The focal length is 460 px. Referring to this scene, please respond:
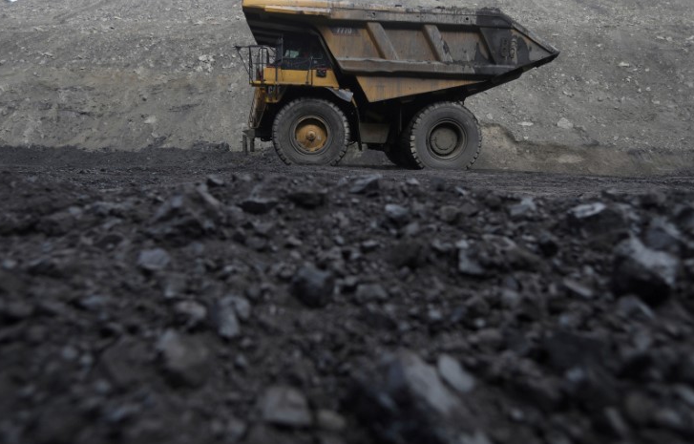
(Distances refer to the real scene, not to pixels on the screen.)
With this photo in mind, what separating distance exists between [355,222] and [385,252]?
338 millimetres

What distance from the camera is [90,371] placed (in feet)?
4.47

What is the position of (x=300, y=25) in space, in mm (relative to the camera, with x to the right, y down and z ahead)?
(-713, -2989, 6855)

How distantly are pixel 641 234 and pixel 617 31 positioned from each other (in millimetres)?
17134

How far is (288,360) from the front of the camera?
1583 millimetres

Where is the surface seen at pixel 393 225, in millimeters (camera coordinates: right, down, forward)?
(251, 20, 2467)

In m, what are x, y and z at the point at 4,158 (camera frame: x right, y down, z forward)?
(-6.69, -1.25, 8.75)

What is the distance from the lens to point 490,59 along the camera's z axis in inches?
281

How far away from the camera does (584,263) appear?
2.11m

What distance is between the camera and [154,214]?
96.1 inches

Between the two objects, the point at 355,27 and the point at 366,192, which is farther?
the point at 355,27

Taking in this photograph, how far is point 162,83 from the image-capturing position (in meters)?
13.7

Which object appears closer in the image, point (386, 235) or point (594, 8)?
point (386, 235)

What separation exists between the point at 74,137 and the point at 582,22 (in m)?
17.6

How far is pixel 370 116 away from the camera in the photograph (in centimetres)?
753

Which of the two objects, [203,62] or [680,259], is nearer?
[680,259]

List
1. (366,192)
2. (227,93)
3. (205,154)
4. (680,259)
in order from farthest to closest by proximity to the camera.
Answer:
(227,93), (205,154), (366,192), (680,259)

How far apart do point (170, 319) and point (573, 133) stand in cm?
1242

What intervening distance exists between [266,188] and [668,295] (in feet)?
6.55

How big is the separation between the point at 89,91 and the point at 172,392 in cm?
1460

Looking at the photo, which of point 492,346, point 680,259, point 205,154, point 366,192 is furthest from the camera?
point 205,154

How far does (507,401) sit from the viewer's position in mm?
1375

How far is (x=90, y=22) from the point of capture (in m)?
16.8
